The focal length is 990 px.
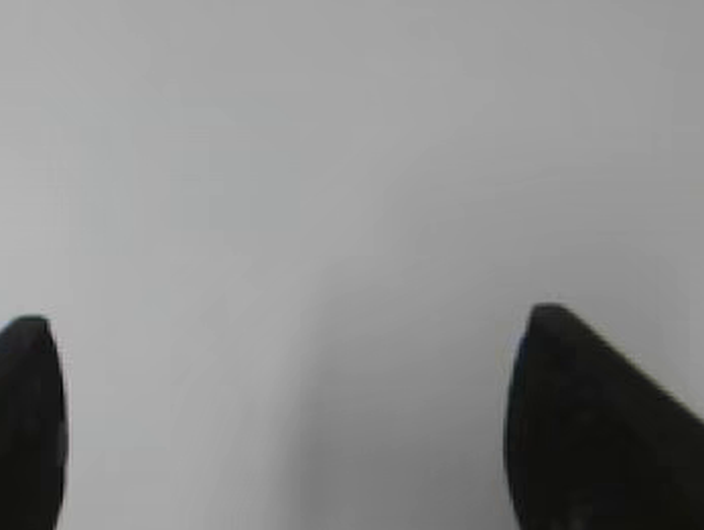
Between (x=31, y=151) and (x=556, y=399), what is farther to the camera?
(x=31, y=151)

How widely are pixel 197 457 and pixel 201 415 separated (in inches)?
0.47

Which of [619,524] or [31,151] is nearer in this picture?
[619,524]

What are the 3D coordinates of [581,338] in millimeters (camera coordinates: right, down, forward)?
(25, 8, 113)

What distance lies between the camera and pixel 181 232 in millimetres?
287

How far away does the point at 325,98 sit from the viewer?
0.953 ft

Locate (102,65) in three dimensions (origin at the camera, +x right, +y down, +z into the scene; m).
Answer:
(-0.073, -0.058, 0.284)

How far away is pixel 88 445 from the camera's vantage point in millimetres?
286

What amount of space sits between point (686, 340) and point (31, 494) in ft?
0.779

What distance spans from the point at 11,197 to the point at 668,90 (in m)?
0.197

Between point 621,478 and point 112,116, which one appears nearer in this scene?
point 621,478

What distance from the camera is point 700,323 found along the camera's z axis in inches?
11.92

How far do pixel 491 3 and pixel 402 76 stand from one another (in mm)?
35

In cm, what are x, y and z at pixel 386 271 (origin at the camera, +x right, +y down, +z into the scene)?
(1.0, 0.2, 29.3)

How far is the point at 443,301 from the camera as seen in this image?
0.968 feet

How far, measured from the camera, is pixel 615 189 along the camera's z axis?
0.984 ft

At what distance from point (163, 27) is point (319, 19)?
0.151 feet

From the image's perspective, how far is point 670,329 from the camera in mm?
302

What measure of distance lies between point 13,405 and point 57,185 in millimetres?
196

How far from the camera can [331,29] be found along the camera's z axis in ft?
0.953

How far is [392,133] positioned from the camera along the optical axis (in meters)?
0.293
